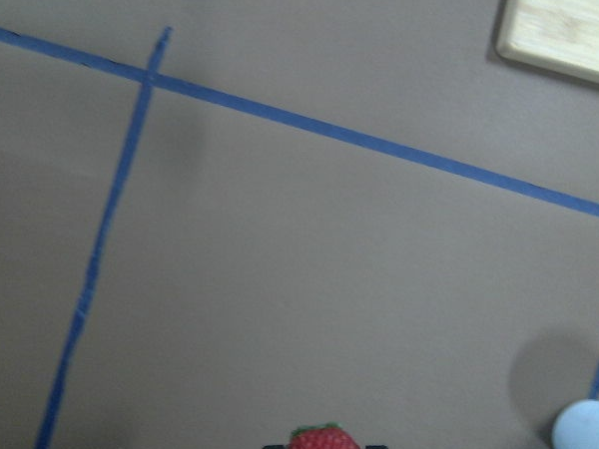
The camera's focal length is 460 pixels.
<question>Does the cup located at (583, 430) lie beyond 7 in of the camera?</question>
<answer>Yes.</answer>
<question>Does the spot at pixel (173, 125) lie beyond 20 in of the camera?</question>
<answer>No.</answer>
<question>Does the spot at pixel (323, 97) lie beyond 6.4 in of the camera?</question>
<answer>Yes.</answer>
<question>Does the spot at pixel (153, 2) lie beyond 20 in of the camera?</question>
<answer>No.</answer>
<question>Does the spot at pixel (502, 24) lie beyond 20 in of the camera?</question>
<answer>No.</answer>
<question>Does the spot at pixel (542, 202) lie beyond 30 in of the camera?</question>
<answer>No.</answer>
